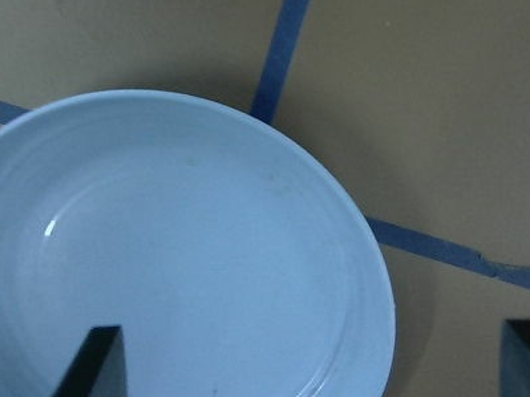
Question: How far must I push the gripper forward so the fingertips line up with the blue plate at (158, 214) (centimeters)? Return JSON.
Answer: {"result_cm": 10.3}

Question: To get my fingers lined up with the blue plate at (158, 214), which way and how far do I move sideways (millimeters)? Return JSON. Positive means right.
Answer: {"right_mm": -56}

